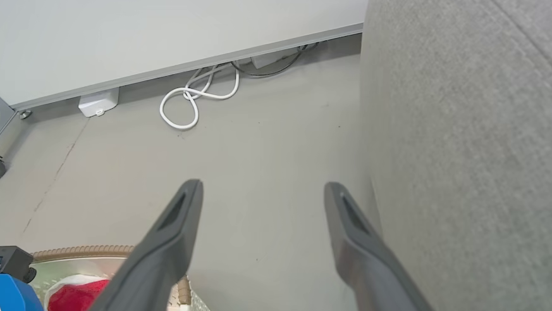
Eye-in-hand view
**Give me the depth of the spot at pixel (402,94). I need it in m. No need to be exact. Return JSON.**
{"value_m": 0.20}

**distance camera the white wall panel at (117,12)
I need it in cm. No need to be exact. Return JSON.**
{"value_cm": 60}

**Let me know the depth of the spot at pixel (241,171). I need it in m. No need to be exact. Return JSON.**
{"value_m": 0.55}

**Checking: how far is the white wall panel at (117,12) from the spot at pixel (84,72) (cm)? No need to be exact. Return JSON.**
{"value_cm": 19}

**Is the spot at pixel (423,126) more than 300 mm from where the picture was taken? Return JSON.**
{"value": false}

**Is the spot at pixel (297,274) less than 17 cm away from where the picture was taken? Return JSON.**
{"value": false}

